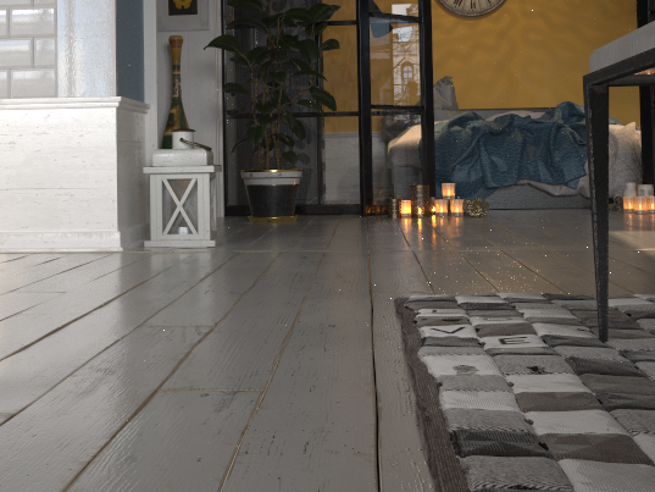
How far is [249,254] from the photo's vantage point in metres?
3.93

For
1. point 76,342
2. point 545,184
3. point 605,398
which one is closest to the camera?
point 605,398

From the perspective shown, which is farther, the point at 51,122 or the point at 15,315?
the point at 51,122

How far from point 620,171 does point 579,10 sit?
270 cm

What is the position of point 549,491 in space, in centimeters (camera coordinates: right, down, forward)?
(20, 22, 106)

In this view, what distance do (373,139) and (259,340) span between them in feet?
14.8

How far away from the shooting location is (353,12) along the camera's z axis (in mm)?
6777

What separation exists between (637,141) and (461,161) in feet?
3.79

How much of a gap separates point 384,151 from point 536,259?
297cm

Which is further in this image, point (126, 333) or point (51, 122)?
point (51, 122)

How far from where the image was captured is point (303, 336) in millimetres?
2073

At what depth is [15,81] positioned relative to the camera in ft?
13.3

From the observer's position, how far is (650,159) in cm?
676

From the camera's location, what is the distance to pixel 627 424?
4.29 feet

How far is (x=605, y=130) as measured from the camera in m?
1.84

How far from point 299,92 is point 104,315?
4.59m

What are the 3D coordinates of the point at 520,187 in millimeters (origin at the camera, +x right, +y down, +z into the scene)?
(1274, -397, 7320)

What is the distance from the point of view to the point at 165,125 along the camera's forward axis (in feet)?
22.1

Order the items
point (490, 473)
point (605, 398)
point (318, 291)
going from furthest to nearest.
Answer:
point (318, 291), point (605, 398), point (490, 473)

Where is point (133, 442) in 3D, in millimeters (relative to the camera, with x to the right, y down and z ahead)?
(-230, 231, 1295)

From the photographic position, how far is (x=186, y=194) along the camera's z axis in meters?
4.31

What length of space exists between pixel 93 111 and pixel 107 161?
20 centimetres
